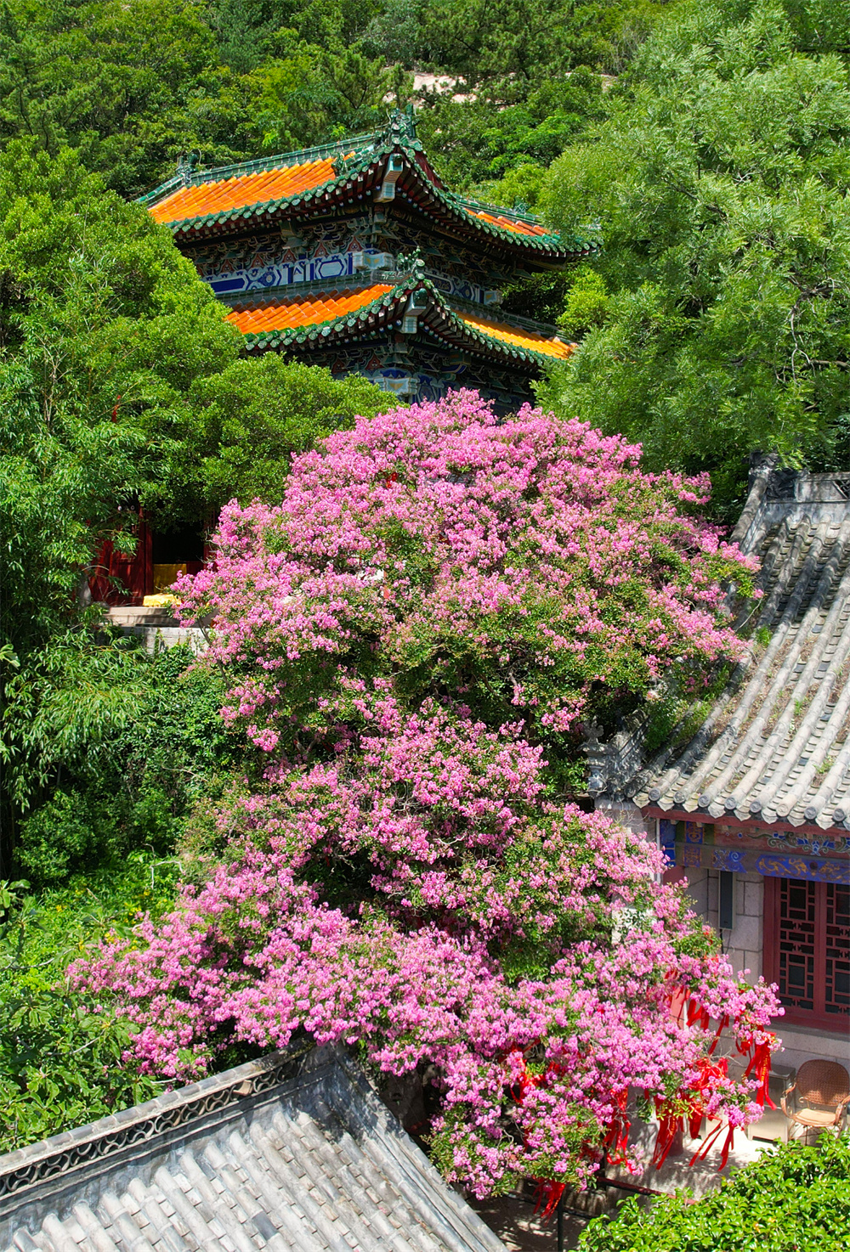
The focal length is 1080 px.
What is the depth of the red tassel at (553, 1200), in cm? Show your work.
Edge pixels: (553, 1179), (542, 1219)
Physical size: about 28.2 cm
Size in the image = sqrt((553 - 542)^2 + (1219 - 1179)^2) = 41 px
Distance = focal length * physical size / size in the image = 1080 * 28.2 / 41 = 742.8 cm
